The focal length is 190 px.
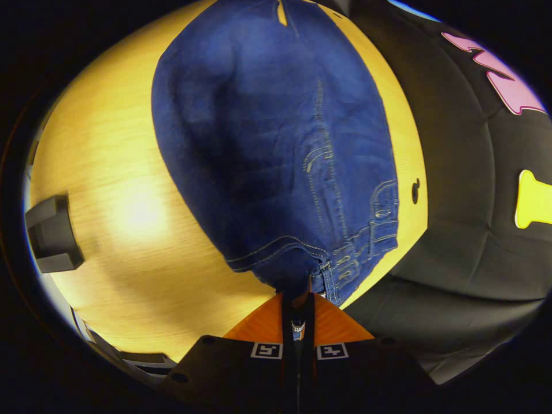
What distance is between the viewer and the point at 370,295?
21.37 inches

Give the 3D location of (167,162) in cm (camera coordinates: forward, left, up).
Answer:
(10.7, 7.5, 3.4)

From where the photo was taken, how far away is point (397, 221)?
264 millimetres

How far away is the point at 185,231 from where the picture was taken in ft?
0.383

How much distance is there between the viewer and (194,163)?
11.5 centimetres

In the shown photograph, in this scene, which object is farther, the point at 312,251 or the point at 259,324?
the point at 312,251

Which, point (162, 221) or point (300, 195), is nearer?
point (162, 221)

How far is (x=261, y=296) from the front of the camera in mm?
148

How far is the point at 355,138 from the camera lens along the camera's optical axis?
0.204 meters

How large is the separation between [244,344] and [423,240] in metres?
0.628

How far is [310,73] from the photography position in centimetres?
15.0

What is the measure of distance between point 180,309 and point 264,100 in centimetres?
20.3

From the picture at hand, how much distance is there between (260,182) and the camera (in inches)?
5.31

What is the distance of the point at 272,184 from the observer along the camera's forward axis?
139 mm

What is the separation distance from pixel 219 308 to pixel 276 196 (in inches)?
4.56

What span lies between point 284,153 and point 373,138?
168 mm

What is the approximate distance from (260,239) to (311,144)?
10.4 cm

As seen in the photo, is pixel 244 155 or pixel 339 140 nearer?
pixel 244 155

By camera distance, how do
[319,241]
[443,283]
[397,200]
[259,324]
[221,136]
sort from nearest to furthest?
[259,324] → [221,136] → [319,241] → [397,200] → [443,283]

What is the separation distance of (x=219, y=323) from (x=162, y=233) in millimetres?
99

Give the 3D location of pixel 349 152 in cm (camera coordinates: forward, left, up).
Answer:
(19.6, -8.5, 7.4)

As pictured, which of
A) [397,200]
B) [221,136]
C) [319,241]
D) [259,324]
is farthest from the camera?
[397,200]

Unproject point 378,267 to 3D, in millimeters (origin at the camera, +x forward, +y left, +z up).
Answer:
(255, -166, -113)
